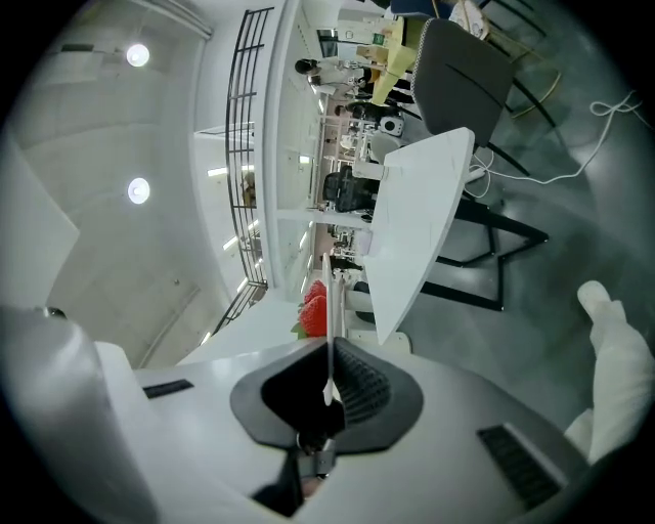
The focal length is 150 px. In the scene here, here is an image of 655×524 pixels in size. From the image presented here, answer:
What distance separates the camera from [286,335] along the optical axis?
6.260ft

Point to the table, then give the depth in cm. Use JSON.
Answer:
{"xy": [420, 226], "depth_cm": 39.7}

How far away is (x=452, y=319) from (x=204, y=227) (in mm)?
6237

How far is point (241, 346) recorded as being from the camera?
168.0 cm

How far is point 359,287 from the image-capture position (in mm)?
2283

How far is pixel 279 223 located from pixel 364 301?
9.545 feet

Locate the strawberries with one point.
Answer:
(314, 308)

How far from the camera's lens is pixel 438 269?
4.126 ft

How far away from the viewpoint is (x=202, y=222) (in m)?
4.094

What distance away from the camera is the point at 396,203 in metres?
0.597

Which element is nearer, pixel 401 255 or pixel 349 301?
pixel 401 255

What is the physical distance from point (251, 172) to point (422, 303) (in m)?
4.282

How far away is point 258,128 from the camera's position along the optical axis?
2357 mm

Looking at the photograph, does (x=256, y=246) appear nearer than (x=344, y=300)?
No

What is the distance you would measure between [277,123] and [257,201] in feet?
5.727

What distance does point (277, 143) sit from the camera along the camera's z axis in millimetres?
2704

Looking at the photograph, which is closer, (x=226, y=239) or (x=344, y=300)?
(x=344, y=300)

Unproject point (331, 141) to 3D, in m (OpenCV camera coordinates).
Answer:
(0.009, -2.545, 2.777)

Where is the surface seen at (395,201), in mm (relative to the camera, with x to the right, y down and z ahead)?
(277, -262, 607)
